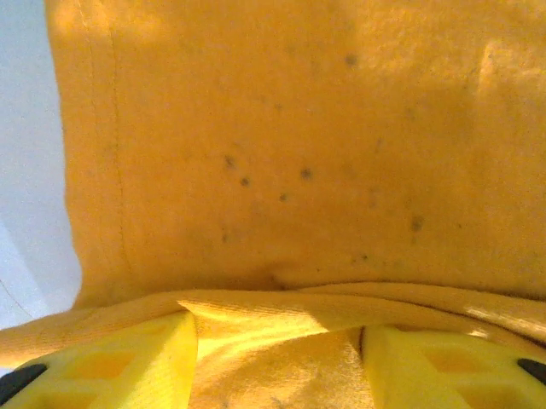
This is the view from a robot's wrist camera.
The spot at pixel <420, 389> further away than the spot at pixel <398, 266>?
no
What depth would a depth sensor at the camera report for the spot at pixel <161, 137>, in millimetres?
98
depth of the spot at pixel <244, 251>
Give it in millimetres.
97
Given 100 millimeters, is the spot at pixel <427, 296> nearer the camera than that?
yes
Work out how far the spot at pixel <298, 31> is from the spot at pixel <140, 341>. Give it in millimetres.
81
Under 50 millimeters from the camera, the spot at pixel <140, 341>?
no
Give me the range from the camera to the spot at pixel <298, 31>. Give it in millimetres.
81
